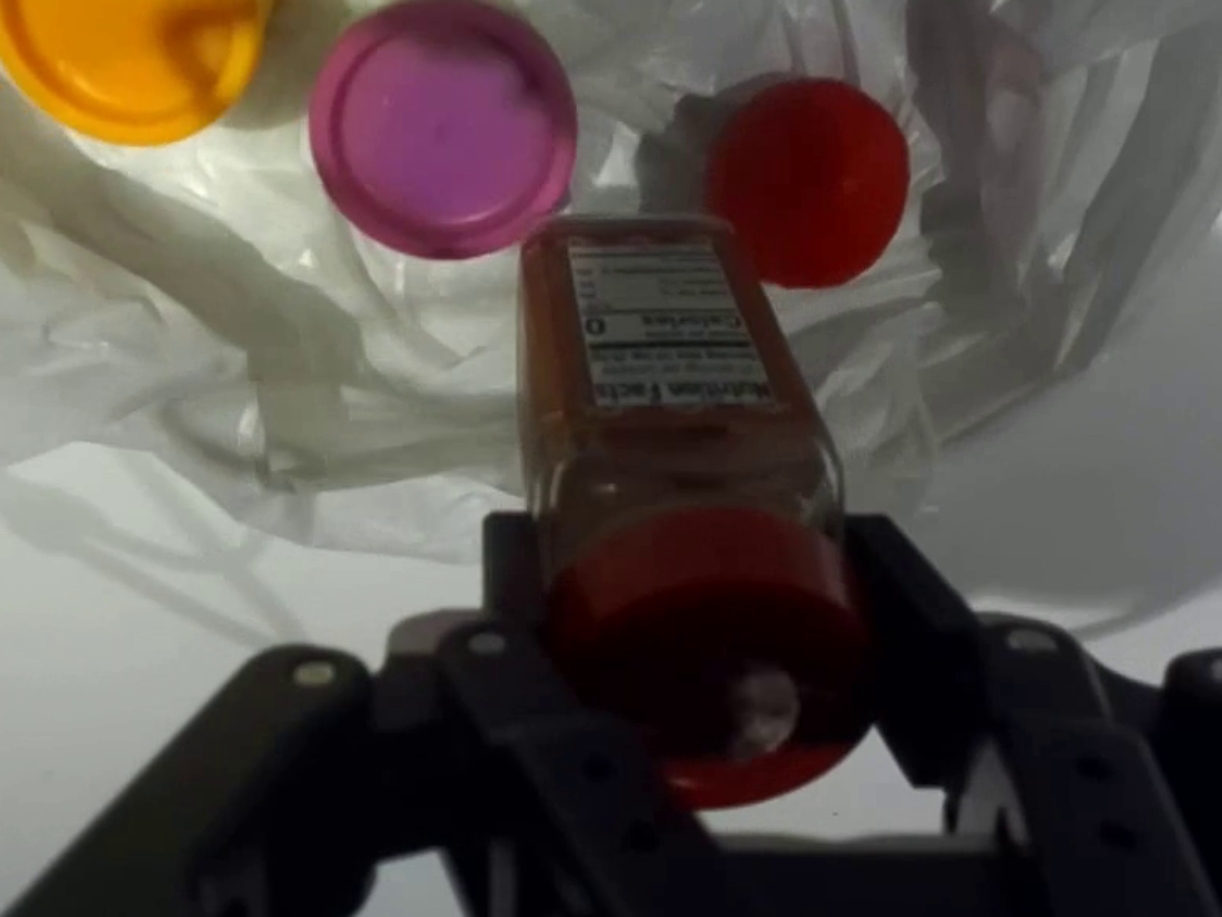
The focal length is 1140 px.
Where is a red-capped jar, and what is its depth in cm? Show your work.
Location: (681, 457)
Edge pixels: (539, 525), (841, 488)
Span in the image = √((841 - 539)² + (525 - 488)²) = 304 px
Real span ≈ 4.1 cm
Distance from the camera = focal length · real span / span in the image = 1140 · 4.1 / 304 = 15.4 cm
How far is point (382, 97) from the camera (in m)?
0.21
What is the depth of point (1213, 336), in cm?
29.6
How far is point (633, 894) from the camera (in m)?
0.08
